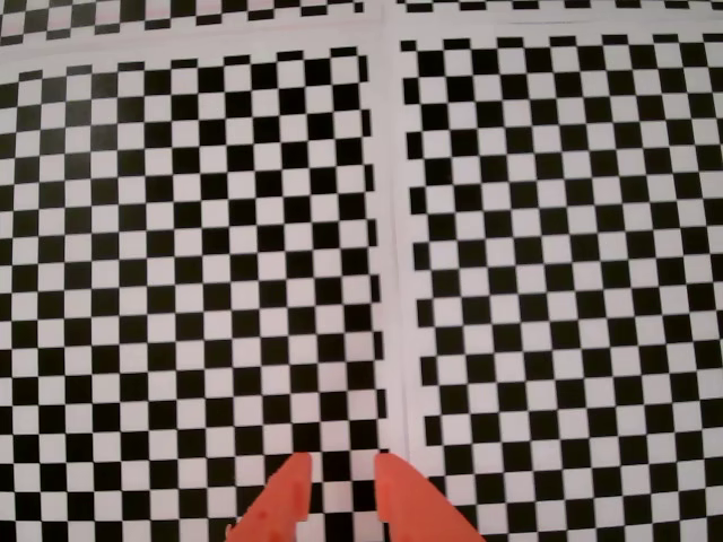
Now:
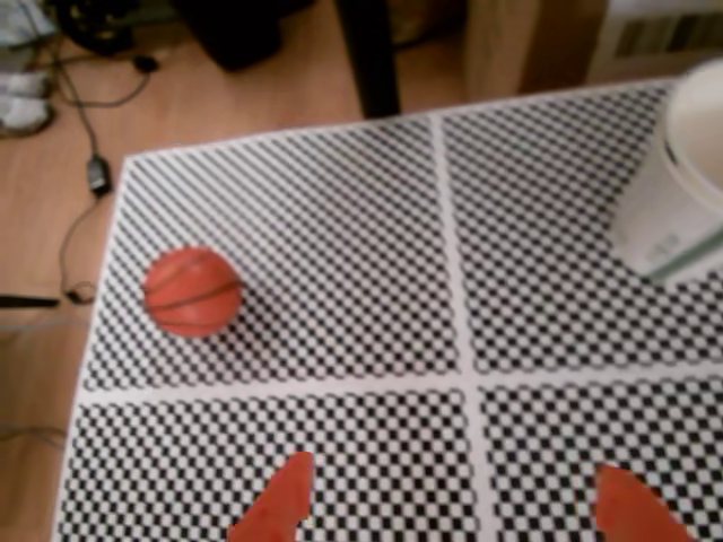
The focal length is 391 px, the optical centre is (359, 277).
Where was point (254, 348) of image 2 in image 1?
out of view
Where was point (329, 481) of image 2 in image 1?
[26, 274]
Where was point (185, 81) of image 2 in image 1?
out of view
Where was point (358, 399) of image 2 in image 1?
[103, 79]
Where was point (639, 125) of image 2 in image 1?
out of view
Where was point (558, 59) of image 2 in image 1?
out of view
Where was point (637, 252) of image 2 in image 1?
out of view
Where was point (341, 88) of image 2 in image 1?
out of view
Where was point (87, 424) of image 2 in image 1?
out of view
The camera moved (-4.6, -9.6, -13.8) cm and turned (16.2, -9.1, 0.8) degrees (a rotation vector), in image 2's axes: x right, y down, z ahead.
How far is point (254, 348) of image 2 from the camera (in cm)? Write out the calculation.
Match in image 1: out of view, so can't triangulate
Estimated depth ≈ 26.8 cm
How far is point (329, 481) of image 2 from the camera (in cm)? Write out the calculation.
Match in image 1: (26, 274)
Lens distortion: small
Without the rotation = (26, 274) rotated by (-16.2, 9.1, -0.8) degrees = (112, 385)
Disparity in x = 112 − 329 = -217 px
Pixels from centre = 112 − 359 = -247 px
Depth = (focal length × move right − pixels from centre × move ahead) / disparity = (391 × (-4.6) − (-247) × (-13.8)) / (-217) = (-1798.6 − 3408.6) / (-217) = -5207.2 / (-217) = 24.0 cm
